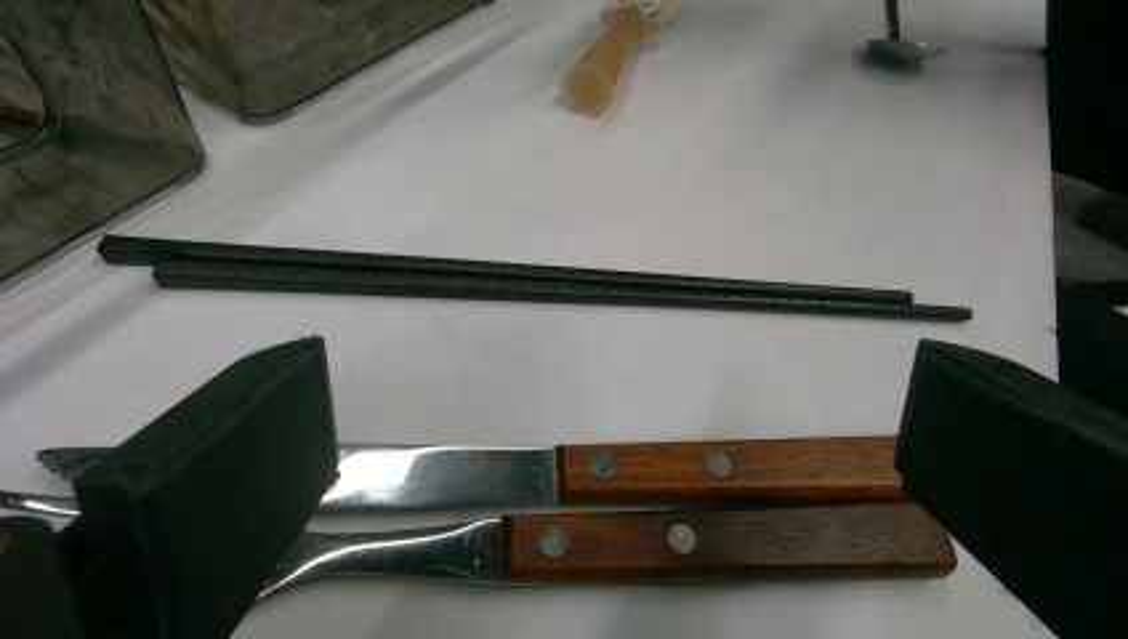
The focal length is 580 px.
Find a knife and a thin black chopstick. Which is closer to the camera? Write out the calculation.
Knife: at (820, 469), depth ≈ 13.1 cm
Thin black chopstick: at (142, 251), depth ≈ 15.8 cm
Depths: 13.1 < 15.8
Closer to the camera: knife
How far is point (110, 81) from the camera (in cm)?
15.0
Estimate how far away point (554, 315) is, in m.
0.165
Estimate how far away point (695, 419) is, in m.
0.149
